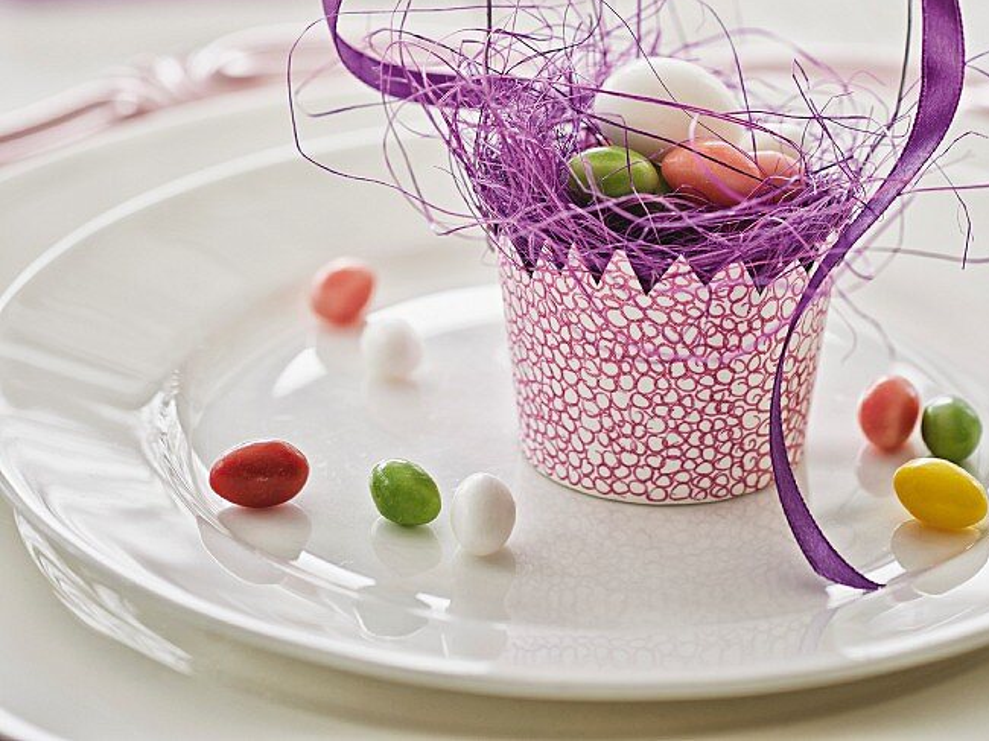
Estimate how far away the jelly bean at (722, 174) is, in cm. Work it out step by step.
Opposite edges: (661, 160), (800, 185)
Actual size ≈ 2.5 cm
Size in the image = √((800 − 661)² + (185 − 160)²) = 141 px
Focal length ≈ 3910 px
Distance = focal length × actual size ÷ size in the image = 3910 × 2.5 ÷ 141 = 69.3 cm
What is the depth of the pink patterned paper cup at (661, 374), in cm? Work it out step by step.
Opposite edges: (505, 335), (824, 335)
Actual size ≈ 5.6 cm
Size in the image = 824 − 505 = 319 px
Distance = focal length × actual size ÷ size in the image = 3910 × 5.6 ÷ 319 = 68.6 cm
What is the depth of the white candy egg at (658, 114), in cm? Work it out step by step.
Opposite edges: (591, 110), (736, 109)
Actual size ≈ 2.6 cm
Size in the image = √((736 − 591)² + (110 − 109)²) = 145 px
Distance = focal length × actual size ÷ size in the image = 3910 × 2.6 ÷ 145 = 70.1 cm
